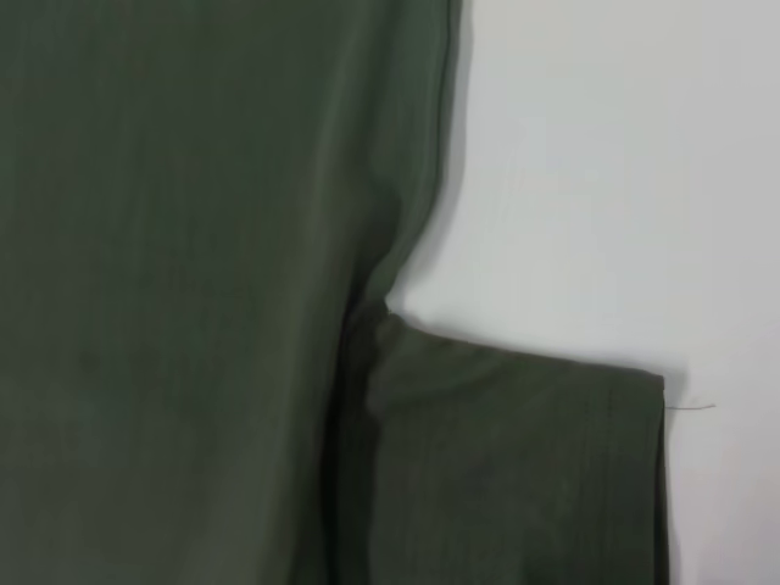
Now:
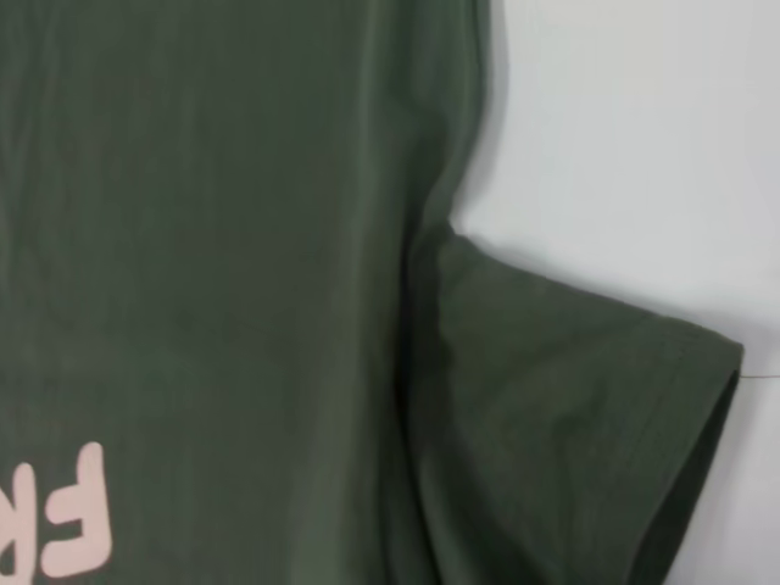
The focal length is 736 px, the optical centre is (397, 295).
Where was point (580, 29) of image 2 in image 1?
[536, 141]
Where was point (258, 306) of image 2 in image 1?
[178, 352]
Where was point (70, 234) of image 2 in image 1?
out of view
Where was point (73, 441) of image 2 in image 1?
out of view
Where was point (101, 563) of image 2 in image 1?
out of view
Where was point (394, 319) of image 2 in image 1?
[325, 389]
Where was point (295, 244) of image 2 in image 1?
[228, 294]
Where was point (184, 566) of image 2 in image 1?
out of view
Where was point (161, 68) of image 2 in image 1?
[109, 90]
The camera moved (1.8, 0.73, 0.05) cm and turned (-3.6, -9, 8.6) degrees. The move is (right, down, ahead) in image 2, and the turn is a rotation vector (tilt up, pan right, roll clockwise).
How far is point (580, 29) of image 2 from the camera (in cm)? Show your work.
Match in image 1: (536, 141)
Lens distortion: small
Without the rotation = (536, 141) rotated by (3.6, 9, -8.6) degrees = (633, 55)
Disparity in x = 633 - 580 = 53 px
Pixels from centre = 633 - 397 = 236 px
Depth = (focal length * move right - pixels from centre * move ahead) / disparity = (736 * 1.8 - 236 * 0.05) / 53 = (1324.8 - 11.8) / 53 = 1313 / 53 = 24.8 cm
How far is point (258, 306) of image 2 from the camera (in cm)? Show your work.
Match in image 1: (178, 352)
Lens distortion: small
Without the rotation = (178, 352) rotated by (3.6, 9, -8.6) degrees = (306, 327)
Disparity in x = 306 - 258 = 48 px
Pixels from centre = 306 - 397 = -91 px
Depth = (focal length * move right - pixels from centre * move ahead) / disparity = (736 * 1.8 - (-91) * 0.05) / 48 = (1324.8 - (-4.55)) / 48 = 1329.35 / 48 = 27.7 cm
